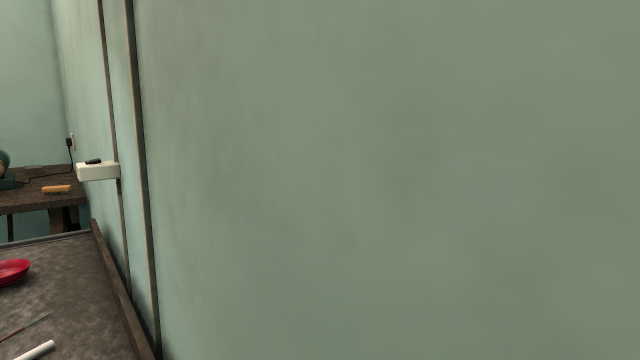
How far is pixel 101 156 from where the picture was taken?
0.92 m

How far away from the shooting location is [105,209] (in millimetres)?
993

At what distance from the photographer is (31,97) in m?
2.00

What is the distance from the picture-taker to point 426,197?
129 mm

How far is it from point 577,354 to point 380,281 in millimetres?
72

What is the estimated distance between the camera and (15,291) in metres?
0.75

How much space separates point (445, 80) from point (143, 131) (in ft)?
1.54

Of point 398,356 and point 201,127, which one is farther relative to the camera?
point 201,127

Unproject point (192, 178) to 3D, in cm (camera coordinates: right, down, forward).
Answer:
(-12.5, -0.1, 34.2)

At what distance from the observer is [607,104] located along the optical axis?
84mm

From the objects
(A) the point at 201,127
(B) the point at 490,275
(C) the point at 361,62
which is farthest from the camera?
(A) the point at 201,127

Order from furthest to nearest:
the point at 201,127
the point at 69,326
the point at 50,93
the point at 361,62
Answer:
1. the point at 50,93
2. the point at 69,326
3. the point at 201,127
4. the point at 361,62

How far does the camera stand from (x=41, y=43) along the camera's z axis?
198.3 centimetres

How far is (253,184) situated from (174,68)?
0.18 metres

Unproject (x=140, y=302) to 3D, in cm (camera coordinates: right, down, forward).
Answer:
(-35.5, 24.2, 68.9)

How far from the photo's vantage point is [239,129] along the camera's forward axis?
246 millimetres

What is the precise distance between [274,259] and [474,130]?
156 millimetres

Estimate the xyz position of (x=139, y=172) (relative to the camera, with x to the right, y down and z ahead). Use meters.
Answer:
(-0.256, -0.011, 0.495)

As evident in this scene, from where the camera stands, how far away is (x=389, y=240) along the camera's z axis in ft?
0.48

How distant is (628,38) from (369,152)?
87 millimetres

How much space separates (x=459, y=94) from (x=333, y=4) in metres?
0.08

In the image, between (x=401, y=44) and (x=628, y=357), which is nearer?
(x=628, y=357)
